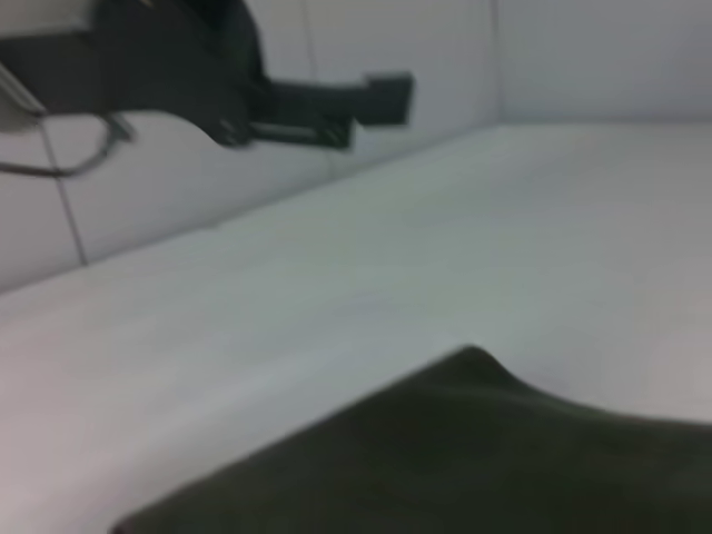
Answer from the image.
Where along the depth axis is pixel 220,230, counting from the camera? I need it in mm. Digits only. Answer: 852
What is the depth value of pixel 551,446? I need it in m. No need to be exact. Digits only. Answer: 0.32
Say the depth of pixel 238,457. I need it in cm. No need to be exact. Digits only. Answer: 37
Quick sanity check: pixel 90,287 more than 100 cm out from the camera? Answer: No.
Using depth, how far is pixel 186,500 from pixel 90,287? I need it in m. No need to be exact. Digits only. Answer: 0.44
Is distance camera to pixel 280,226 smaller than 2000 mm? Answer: Yes.
